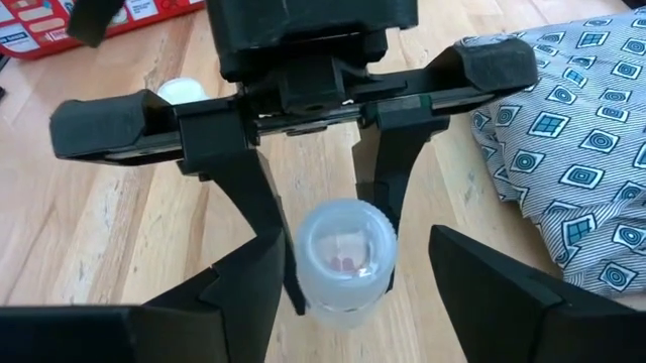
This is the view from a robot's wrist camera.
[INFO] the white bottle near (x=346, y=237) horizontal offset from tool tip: 0.3cm to the left
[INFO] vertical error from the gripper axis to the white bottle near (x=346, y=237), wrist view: 0.4cm up
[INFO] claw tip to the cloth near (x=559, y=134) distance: 18.8cm
